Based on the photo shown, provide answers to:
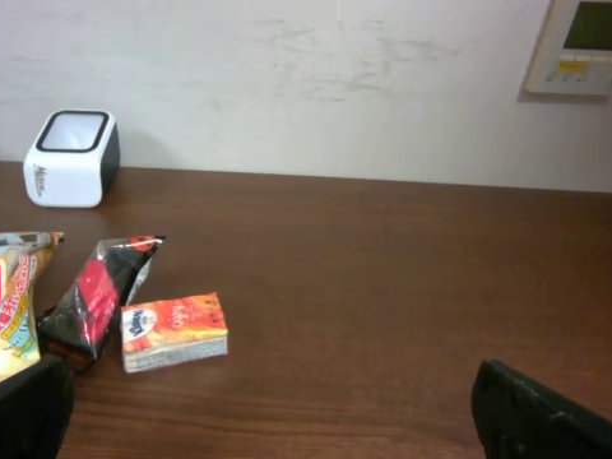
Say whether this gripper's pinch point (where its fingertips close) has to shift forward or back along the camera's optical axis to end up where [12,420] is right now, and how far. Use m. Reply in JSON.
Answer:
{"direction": "back", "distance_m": 0.025}

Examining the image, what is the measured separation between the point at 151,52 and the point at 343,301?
41.7 centimetres

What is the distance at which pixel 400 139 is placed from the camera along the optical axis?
24.67 inches

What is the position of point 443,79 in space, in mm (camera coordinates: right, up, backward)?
(188, 207, -587)

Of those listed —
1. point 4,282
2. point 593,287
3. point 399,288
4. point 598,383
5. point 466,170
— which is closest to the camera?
point 4,282

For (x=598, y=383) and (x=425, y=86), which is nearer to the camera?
(x=598, y=383)

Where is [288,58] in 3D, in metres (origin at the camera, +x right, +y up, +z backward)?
(-0.024, 0.231, -0.555)

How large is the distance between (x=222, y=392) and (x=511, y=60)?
0.56 metres

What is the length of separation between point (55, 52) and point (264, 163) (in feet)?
1.06

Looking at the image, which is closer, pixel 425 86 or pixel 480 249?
pixel 480 249

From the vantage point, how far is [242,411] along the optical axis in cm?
27.3

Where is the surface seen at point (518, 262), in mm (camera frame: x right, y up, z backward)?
(233, -36, -476)

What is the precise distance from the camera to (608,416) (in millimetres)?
306

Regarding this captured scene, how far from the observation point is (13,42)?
0.52 meters

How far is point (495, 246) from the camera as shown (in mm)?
503

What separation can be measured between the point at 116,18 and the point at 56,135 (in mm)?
172

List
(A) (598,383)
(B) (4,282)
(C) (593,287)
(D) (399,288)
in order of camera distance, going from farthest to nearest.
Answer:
1. (C) (593,287)
2. (D) (399,288)
3. (A) (598,383)
4. (B) (4,282)

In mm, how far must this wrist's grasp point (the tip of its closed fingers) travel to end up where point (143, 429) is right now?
207

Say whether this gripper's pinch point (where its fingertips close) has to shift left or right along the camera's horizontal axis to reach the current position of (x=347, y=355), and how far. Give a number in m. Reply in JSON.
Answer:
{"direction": "right", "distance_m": 0.040}

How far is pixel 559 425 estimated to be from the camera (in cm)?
7.2

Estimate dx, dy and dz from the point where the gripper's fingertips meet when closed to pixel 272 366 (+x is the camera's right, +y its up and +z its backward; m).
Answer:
(-0.017, -0.068, -0.215)

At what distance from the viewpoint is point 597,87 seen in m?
0.61

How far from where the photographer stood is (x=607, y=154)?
663 mm

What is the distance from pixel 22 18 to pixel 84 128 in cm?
17.1

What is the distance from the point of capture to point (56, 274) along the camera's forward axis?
0.37m

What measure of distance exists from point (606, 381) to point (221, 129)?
512 millimetres
